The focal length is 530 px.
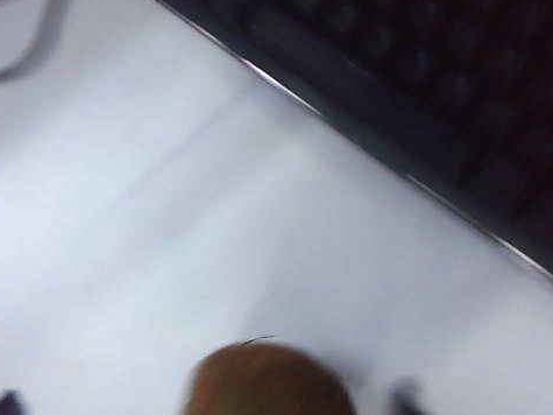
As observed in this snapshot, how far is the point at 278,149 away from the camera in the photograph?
0.884 ft

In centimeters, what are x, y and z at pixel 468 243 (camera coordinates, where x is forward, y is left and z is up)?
(24.9, -8.8, -1.6)

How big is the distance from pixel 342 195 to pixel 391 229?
0.092 ft

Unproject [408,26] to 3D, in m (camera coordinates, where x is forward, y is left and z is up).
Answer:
(0.226, -0.056, 0.077)

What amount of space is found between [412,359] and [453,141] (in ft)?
0.327

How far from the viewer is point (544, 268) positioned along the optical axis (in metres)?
0.220

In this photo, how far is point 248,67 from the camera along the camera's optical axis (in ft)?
0.862

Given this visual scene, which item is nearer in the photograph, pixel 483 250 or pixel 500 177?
pixel 500 177

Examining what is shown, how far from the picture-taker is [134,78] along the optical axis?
288 millimetres

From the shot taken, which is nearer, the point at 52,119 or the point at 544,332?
the point at 544,332

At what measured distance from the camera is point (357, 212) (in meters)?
0.259

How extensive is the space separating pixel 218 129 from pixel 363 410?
15.3 centimetres

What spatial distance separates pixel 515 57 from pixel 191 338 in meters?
0.190

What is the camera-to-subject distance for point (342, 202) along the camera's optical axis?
0.855 feet

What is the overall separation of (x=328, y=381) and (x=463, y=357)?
10.2 centimetres

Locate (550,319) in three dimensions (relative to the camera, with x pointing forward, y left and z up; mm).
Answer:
(240, -119, -49)

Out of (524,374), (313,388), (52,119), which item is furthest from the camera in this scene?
(52,119)

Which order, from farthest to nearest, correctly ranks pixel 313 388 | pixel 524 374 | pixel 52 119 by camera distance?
pixel 52 119
pixel 524 374
pixel 313 388

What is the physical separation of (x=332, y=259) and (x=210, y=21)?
0.429 ft

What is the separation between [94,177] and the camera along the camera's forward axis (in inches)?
11.11

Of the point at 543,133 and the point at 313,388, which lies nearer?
the point at 313,388

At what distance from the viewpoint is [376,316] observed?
25.0 centimetres

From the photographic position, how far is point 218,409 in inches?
6.06
